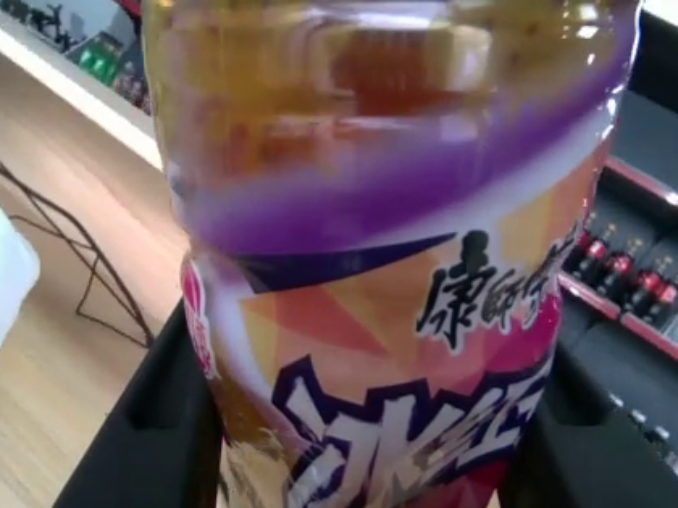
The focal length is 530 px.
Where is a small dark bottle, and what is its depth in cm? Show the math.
Pixel: (611, 287)
Endpoints: (607, 296), (631, 239)
Size in the image = sqrt((631 - 607)**2 + (296 - 239)**2) = 62 px
True size ~ 21.8 cm
Depth = focal length * true size / size in the image = 530 * 21.8 / 62 = 186.4 cm
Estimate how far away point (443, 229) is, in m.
0.060
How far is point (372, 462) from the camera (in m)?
0.076
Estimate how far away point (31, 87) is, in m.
0.621
